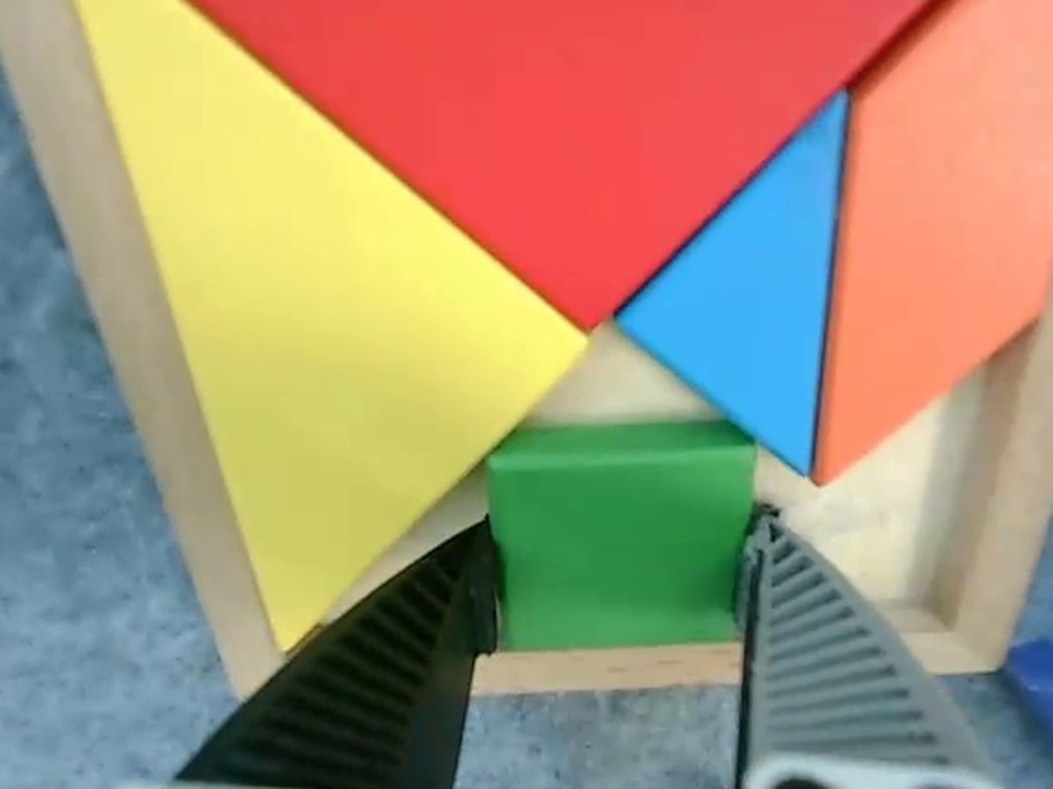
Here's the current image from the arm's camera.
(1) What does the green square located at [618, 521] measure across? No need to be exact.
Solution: Approximately 3 cm.
